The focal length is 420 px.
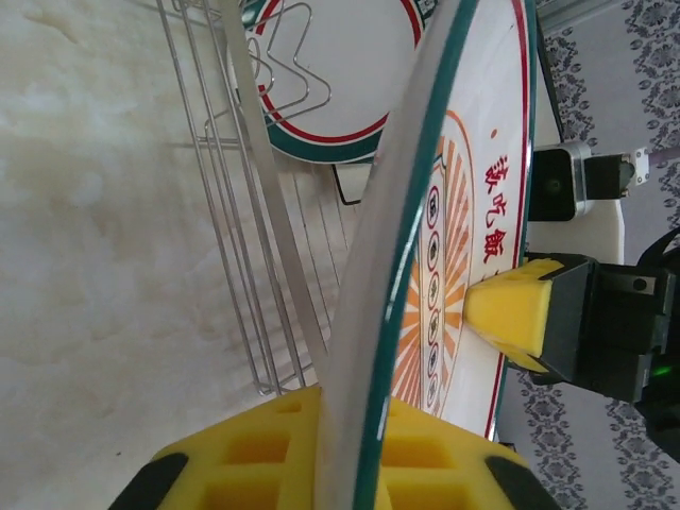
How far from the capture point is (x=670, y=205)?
0.61 m

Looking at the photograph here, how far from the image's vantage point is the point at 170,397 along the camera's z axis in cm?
27.8

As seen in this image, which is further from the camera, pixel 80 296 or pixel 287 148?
pixel 287 148

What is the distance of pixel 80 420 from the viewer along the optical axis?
0.765ft

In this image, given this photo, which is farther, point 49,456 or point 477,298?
point 49,456

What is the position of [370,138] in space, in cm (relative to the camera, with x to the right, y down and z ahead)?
(3.1, -9.9, 34.7)

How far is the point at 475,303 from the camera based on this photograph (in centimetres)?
18.4

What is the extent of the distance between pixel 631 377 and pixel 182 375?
0.26 meters

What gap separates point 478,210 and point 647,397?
20.1 cm

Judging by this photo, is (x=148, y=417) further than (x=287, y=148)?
No

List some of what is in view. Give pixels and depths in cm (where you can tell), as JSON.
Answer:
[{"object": "plate", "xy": [466, 202], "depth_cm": 15.8}, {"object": "rack wires", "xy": [239, 213]}]

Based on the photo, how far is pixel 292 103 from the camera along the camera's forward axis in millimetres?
358

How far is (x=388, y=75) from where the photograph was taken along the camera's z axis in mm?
343

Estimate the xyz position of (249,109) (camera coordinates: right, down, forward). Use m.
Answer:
(-0.047, -0.083, 0.232)

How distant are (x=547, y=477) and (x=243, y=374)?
2.381ft

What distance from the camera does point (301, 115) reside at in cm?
35.7

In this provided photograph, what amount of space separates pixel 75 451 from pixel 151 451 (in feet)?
0.15

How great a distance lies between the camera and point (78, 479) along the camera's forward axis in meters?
0.23
